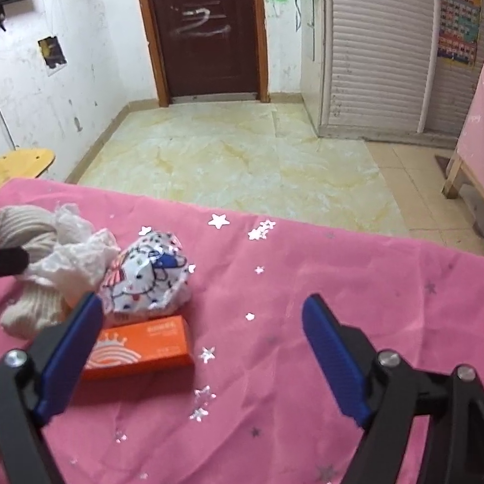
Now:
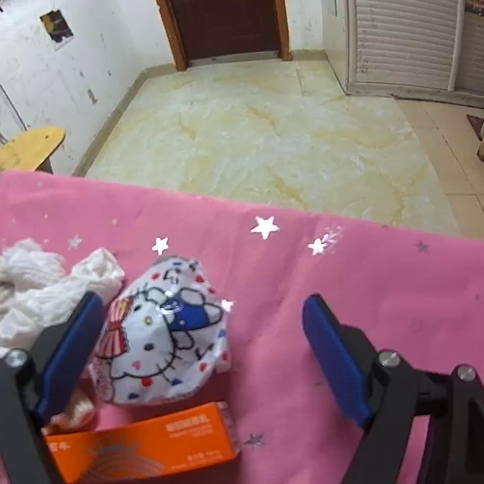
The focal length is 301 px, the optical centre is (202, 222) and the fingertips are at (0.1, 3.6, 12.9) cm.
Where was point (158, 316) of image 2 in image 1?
[146, 260]
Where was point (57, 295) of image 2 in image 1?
[87, 250]
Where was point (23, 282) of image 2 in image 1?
[65, 236]
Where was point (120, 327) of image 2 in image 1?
[120, 268]
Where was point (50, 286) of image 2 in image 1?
[82, 243]
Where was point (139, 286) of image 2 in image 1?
[133, 246]
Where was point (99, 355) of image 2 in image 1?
[104, 285]
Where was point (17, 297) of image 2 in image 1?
[58, 245]
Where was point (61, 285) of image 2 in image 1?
[88, 244]
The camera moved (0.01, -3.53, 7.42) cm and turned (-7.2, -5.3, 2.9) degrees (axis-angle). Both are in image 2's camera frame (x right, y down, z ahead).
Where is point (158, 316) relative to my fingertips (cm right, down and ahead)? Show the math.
Same point in image 1: (146, 260)
Lens distortion: small
With the camera's turn undone = (146, 260) rotated by (7.2, 5.3, -2.9) degrees = (176, 224)
Disparity in y = 224 - 316 = -92 px
Pixels from centre = 224 - 222 = 2 px
Depth = (focal length · move down - pixels from centre · move ahead) / disparity = (301 · (-3.53) - 2 · 7.42) / (-92) = (-1062.53 - 14.84) / (-92) = -1077.37 / (-92) = 11.7 cm
Right of the camera ≈ -1.8 cm
Down from the camera ≈ 3.8 cm
From the fingertips = (right, down, depth) - fingertips = (-1.8, 3.8, 11.7) - (0.1, 3.6, 12.9) = (-1.9, 0.2, -1.2) cm
Would the fingertips close on that exact spot? yes
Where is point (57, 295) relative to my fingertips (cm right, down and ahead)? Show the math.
Same point in image 1: (87, 250)
Lens distortion: large, but it has little effect on this depth
With the camera's turn undone = (87, 250) rotated by (7.2, 5.3, -2.9) degrees = (119, 217)
Disparity in y = 217 - 295 = -78 px
Pixels from centre = 217 - 222 = -5 px
Depth = (focal length · move down - pixels from centre · move ahead) / disparity = (301 · (-3.53) - (-5) · 7.42) / (-78) = (-1062.53 - (-37.1)) / (-78) = -1025.43 / (-78) = 13.1 cm
Right of the camera ≈ -7.0 cm
Down from the camera ≈ 3.5 cm
From the fingertips = (right, down, depth) - fingertips = (-7.0, 3.5, 13.1) - (0.1, 3.6, 12.9) = (-7.1, -0.1, 0.2) cm
Would the fingertips close on that exact spot? no
